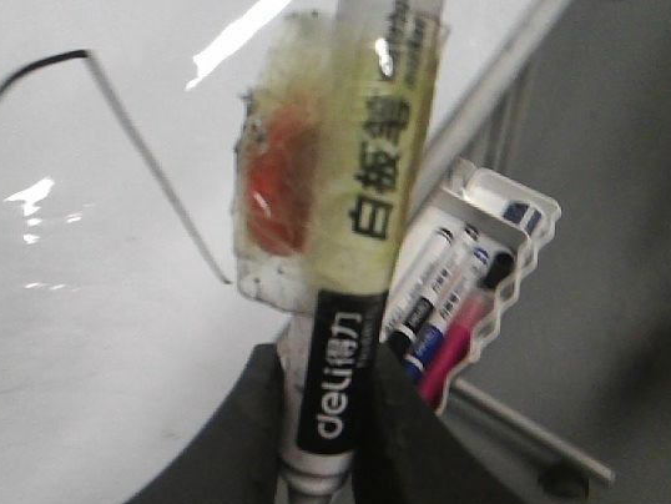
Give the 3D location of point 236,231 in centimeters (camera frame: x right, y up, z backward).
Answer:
(-1.6, 0.3, -10.1)

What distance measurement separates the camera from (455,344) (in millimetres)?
437

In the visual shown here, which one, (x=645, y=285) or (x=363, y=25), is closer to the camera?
(x=363, y=25)

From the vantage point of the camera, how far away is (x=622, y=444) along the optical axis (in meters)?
1.137

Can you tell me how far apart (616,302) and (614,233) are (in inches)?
6.99

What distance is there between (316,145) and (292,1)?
19.3 centimetres

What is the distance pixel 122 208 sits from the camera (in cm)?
21.2

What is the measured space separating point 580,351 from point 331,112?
1.267m

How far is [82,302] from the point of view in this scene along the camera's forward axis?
0.204m

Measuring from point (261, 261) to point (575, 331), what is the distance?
1275mm

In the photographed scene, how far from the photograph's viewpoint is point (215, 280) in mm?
235

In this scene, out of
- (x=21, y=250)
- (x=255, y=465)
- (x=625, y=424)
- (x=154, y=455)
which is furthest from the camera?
(x=625, y=424)

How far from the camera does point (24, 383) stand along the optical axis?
0.194 metres

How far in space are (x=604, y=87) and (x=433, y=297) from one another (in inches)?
48.69

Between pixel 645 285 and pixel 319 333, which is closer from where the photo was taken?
pixel 319 333

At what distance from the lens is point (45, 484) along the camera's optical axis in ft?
0.651

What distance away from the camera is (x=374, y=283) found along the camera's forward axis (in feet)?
0.310

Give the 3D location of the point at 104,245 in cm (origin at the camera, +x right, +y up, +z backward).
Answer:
(-7.9, 0.2, -20.8)

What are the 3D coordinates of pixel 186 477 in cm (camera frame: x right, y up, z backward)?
(-1.7, -2.6, -7.3)

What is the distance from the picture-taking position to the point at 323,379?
9.7cm

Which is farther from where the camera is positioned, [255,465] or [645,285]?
[645,285]

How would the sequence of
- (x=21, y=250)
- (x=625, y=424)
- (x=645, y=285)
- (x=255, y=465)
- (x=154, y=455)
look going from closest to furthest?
(x=255, y=465) → (x=21, y=250) → (x=154, y=455) → (x=625, y=424) → (x=645, y=285)

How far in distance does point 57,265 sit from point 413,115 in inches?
6.03
